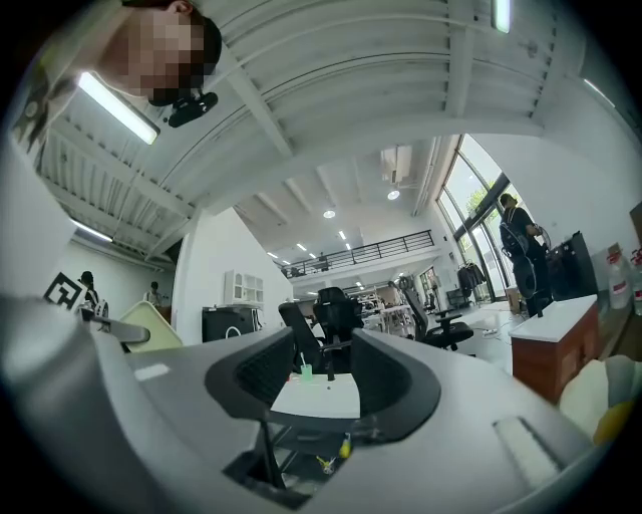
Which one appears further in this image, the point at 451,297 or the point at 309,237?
the point at 309,237

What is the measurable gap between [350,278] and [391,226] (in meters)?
2.99

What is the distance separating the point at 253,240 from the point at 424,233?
21.730 ft

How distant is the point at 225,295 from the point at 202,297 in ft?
4.30

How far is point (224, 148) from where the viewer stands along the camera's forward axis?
1.24m

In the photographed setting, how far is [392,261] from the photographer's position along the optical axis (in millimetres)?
5952

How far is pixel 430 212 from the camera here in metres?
5.33

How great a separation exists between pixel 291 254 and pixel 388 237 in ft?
15.46

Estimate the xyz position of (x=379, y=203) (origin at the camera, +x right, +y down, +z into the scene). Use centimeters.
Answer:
(261.4, -238.9, 664.2)

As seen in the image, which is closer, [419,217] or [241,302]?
[241,302]

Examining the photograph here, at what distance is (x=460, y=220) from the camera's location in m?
3.82

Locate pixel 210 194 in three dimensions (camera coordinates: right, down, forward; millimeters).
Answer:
(-1579, -835, 1730)

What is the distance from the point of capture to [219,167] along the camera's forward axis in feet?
4.69

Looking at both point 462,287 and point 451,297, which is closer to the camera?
point 462,287

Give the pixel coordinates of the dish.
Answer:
(150, 329)

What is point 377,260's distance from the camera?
6178 millimetres

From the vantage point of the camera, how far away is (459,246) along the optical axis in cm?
420.6

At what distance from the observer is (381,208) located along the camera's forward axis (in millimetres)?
6625
